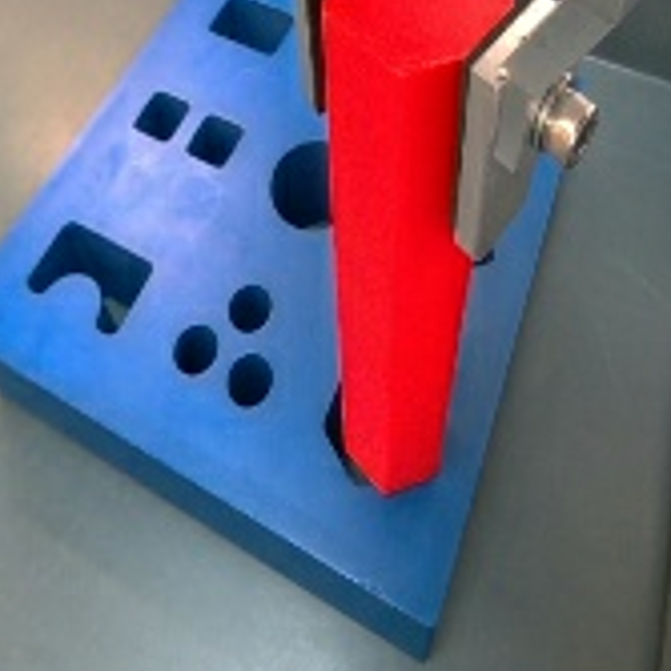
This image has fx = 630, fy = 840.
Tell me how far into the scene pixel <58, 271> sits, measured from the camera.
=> roughly 12 inches
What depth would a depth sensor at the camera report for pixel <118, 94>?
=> roughly 13 inches
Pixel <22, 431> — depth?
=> roughly 13 inches
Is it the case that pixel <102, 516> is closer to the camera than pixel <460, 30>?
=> no
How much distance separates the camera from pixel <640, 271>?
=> roughly 13 inches
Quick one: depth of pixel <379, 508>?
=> roughly 10 inches
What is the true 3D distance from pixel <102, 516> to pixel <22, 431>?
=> roughly 2 inches
